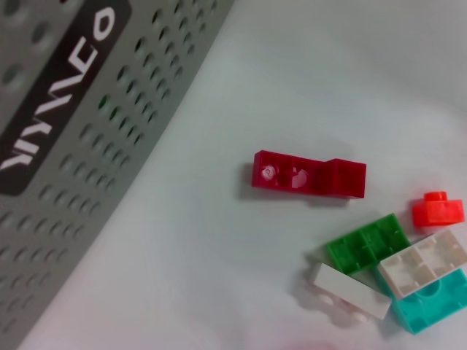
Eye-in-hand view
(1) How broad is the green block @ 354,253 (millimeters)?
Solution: Approx. 16 millimeters.
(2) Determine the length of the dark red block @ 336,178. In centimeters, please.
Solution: Approx. 4.9 centimeters.
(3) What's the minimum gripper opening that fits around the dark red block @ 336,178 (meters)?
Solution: Approx. 0.016 meters.
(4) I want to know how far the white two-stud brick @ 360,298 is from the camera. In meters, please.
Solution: Approx. 0.183 meters.
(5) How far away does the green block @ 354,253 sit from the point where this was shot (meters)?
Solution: Approx. 0.193 meters.
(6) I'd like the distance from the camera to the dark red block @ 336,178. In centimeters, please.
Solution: Approx. 19.7 centimeters.
